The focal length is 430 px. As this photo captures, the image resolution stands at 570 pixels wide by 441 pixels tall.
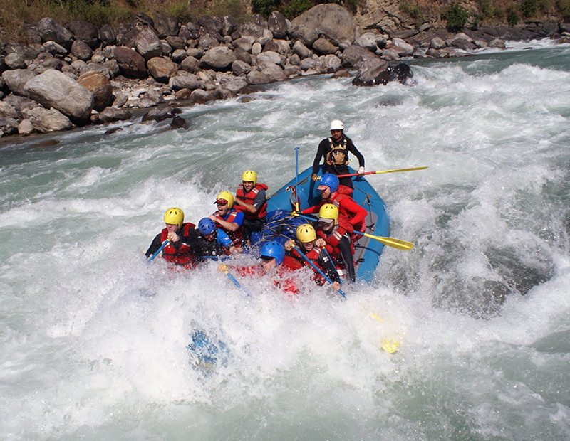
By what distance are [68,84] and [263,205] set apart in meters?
8.92

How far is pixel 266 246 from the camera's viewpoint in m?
4.06

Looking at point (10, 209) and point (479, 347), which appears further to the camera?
point (10, 209)

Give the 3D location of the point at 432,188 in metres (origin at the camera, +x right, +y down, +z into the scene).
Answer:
(2.30, -0.50, 6.72)

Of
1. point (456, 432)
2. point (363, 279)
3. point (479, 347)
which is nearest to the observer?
point (456, 432)

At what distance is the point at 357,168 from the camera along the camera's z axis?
26.5 ft

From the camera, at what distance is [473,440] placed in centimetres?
309

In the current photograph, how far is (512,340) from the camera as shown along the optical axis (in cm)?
382

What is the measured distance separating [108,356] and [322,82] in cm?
1253

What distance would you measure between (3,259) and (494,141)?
834 cm

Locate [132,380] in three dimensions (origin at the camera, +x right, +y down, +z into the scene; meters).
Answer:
(-1.33, 1.39, 3.73)

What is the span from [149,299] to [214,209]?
2.88 m

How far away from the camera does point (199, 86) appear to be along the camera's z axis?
1477 cm

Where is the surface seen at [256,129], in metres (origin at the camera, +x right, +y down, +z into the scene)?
(-0.70, -2.25, 10.61)

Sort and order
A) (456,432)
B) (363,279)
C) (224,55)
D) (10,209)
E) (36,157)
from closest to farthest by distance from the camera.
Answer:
(456,432) < (363,279) < (10,209) < (36,157) < (224,55)

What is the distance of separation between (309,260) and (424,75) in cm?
1148

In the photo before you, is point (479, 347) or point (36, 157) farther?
point (36, 157)

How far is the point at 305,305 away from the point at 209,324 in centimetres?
92

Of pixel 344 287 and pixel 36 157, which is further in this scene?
pixel 36 157

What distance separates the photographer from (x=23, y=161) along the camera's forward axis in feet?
31.4

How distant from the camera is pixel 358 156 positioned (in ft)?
20.5

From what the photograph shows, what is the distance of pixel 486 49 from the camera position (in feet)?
64.6

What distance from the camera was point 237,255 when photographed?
4543 millimetres
